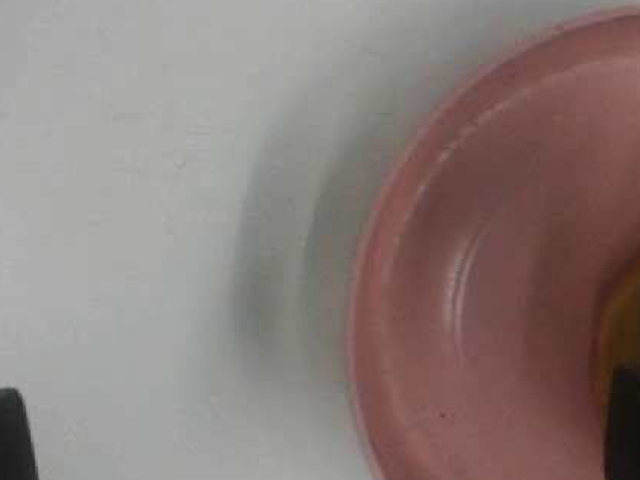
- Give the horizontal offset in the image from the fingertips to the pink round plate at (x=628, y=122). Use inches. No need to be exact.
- Roughly 4 inches right for the pink round plate at (x=628, y=122).
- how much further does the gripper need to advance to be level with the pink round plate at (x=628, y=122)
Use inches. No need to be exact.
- About 6 inches.
